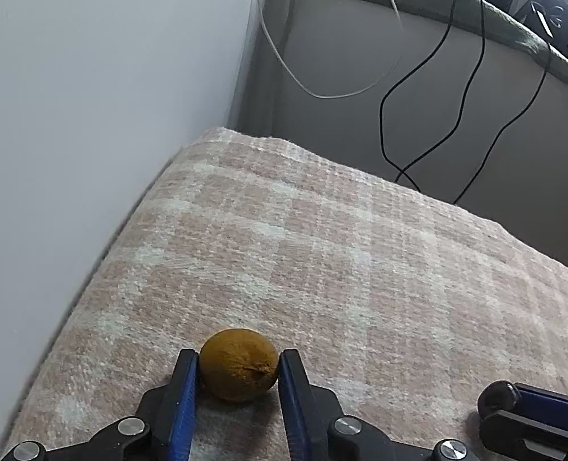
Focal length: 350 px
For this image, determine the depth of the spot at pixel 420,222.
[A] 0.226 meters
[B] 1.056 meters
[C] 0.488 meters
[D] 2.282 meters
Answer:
[A] 0.226 meters
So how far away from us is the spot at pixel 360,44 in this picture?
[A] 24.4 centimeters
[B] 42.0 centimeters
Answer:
[B] 42.0 centimeters
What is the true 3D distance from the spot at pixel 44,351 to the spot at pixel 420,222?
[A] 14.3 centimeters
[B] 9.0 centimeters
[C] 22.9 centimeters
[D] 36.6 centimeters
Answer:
[C] 22.9 centimeters
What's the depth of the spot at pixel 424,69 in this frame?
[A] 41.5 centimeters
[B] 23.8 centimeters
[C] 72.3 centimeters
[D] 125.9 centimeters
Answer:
[A] 41.5 centimeters
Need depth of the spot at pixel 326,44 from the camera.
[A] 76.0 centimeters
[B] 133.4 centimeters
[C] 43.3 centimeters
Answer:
[C] 43.3 centimeters
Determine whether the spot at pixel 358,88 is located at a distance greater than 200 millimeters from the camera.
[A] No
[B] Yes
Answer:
[B] Yes
